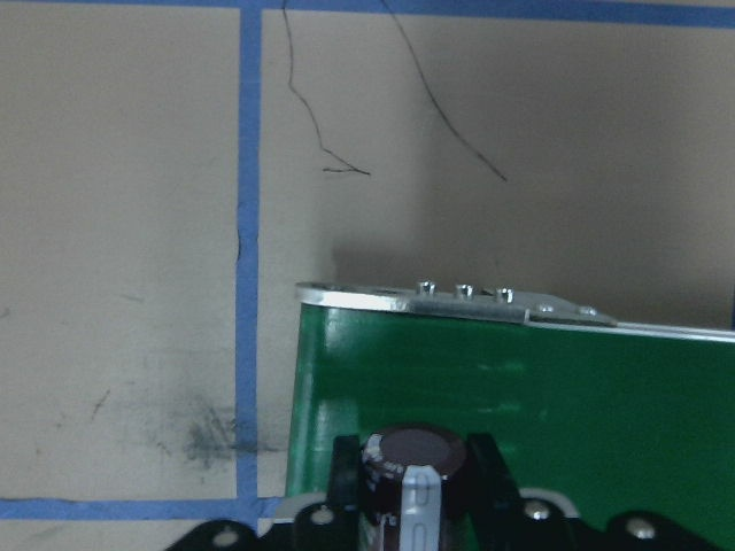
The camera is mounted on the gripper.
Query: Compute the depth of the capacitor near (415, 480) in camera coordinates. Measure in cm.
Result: 13.2 cm
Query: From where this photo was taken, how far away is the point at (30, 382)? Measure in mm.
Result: 258 mm
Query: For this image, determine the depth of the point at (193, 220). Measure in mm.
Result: 255 mm
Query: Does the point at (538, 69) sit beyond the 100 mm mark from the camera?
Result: yep
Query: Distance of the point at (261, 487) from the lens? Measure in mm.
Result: 267 mm
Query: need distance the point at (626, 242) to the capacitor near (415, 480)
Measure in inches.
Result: 7.4 in
